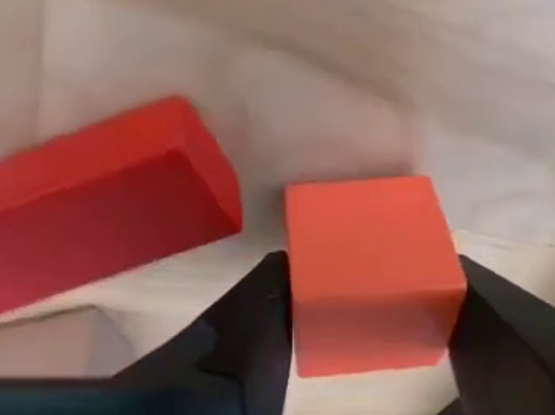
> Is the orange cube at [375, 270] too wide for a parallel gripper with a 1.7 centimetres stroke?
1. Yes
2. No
1. Yes
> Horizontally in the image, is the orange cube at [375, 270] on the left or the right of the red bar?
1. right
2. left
1. right
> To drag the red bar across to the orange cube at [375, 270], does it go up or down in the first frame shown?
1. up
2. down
2. down
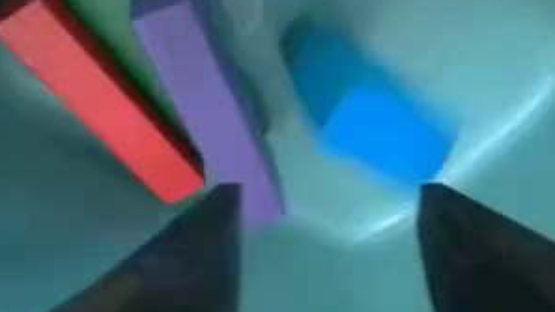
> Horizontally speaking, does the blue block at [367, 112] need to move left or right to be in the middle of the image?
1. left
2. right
1. left
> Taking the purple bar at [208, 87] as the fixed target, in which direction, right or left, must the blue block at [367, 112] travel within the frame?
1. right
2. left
2. left
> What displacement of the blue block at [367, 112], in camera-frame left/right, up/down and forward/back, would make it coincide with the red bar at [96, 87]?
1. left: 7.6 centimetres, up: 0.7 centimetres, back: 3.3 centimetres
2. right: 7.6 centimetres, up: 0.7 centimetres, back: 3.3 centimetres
1. left: 7.6 centimetres, up: 0.7 centimetres, back: 3.3 centimetres
